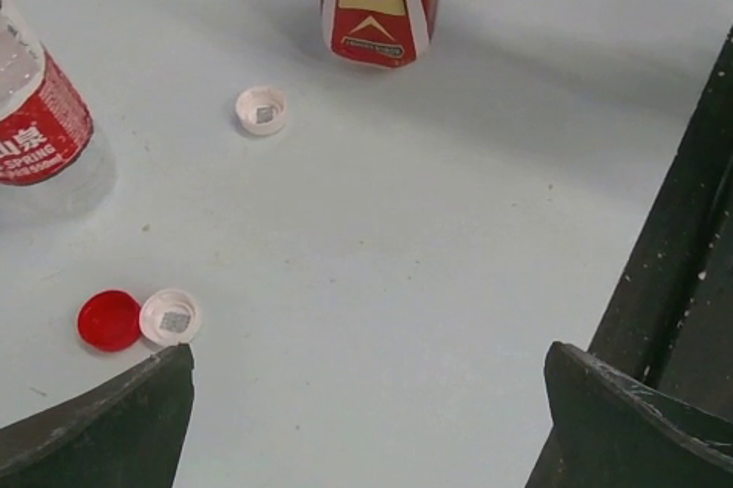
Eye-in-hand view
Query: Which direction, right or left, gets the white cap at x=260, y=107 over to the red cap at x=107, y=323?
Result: left
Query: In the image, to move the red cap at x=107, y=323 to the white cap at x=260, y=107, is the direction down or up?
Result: up
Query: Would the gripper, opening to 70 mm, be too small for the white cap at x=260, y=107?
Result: no
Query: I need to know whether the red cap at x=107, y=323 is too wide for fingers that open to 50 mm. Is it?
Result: no
